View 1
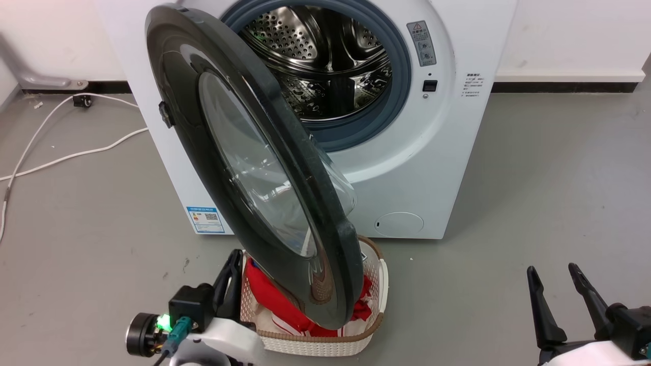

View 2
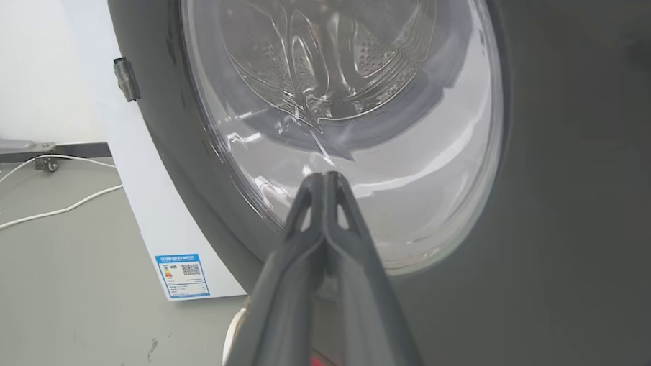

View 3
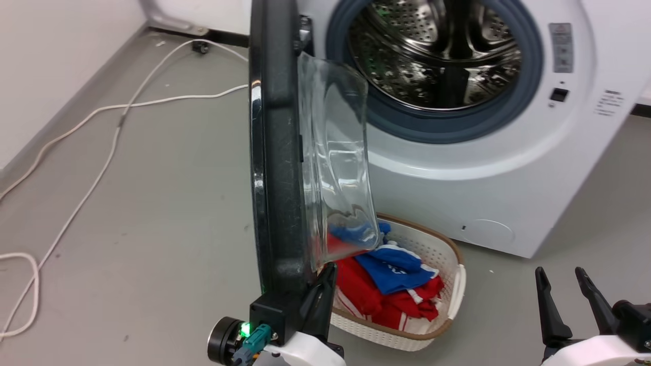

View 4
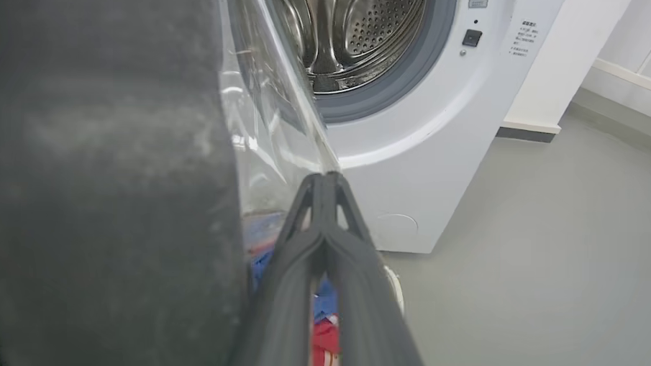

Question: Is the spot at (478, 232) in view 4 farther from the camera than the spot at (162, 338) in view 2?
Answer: Yes

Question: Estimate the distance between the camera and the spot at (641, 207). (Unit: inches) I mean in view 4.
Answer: 42.3 in

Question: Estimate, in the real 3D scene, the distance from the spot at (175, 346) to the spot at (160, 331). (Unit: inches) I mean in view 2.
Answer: 1.8 in

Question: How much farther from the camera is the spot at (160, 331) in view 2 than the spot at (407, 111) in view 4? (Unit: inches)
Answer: 3.6 in

